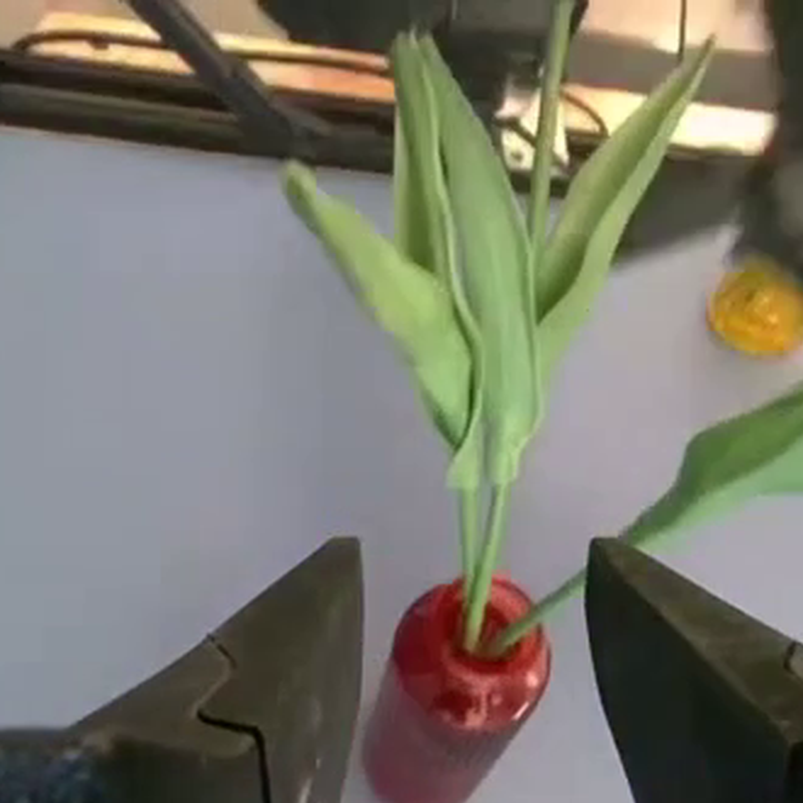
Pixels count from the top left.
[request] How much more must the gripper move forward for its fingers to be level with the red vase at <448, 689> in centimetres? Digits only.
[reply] 9.6
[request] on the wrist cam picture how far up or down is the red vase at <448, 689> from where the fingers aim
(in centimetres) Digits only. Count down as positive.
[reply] 9.4
